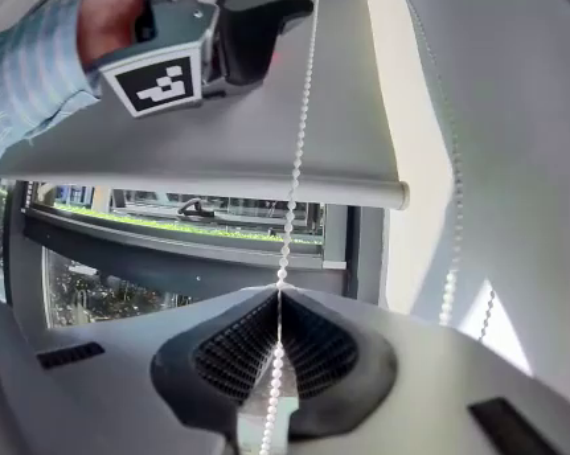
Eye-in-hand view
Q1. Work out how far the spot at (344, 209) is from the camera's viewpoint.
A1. 11.0 inches.

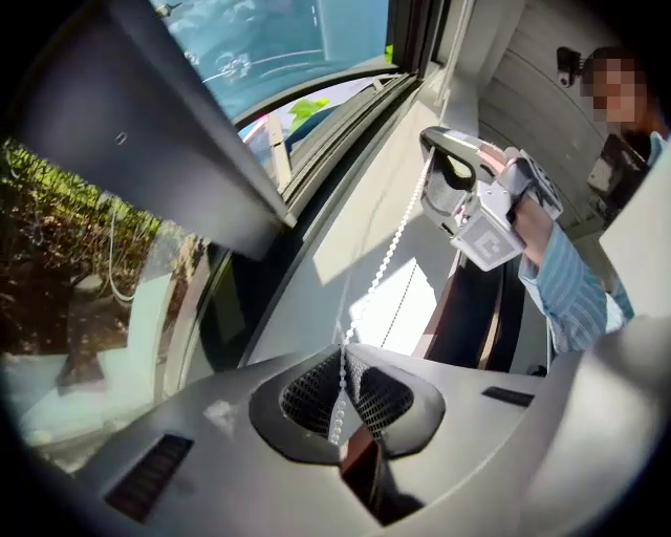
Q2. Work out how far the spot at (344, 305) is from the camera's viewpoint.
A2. 10.3 inches.

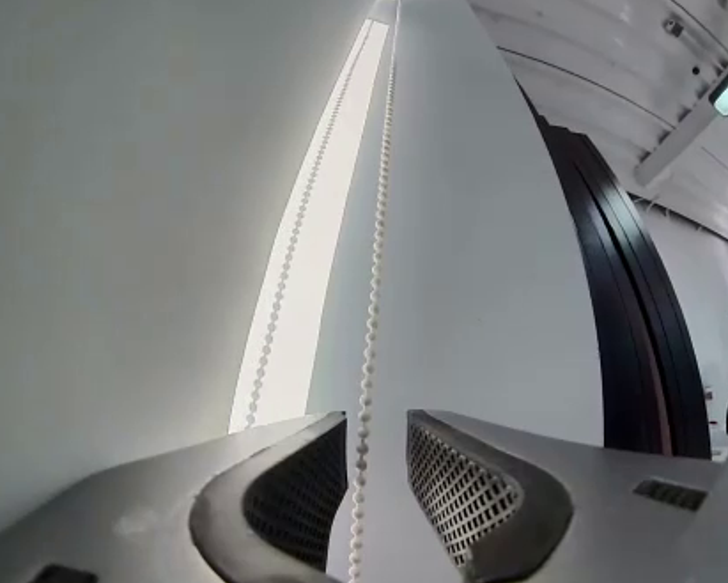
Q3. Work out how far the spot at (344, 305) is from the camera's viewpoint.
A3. 5.8 inches.

